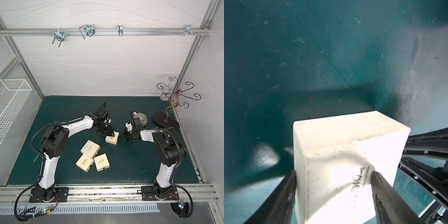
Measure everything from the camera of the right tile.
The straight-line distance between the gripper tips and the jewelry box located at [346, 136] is 3.9 cm.
